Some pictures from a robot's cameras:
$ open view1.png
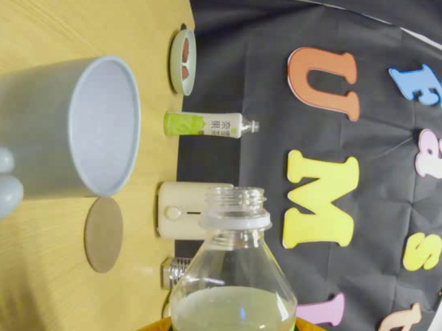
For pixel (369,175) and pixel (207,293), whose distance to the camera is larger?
pixel (369,175)

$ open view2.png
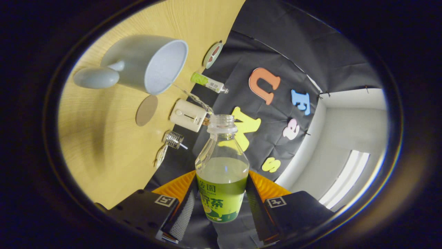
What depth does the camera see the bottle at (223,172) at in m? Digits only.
0.099

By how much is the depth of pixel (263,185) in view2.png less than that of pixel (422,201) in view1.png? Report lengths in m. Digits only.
0.751

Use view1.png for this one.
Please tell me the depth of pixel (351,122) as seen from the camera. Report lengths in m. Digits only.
0.844

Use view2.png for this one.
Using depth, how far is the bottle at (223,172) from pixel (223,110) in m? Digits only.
0.750

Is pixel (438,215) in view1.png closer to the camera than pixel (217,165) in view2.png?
No

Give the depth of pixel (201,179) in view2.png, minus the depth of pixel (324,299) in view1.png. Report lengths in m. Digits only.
-0.688

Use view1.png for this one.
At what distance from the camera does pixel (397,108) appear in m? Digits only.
0.852

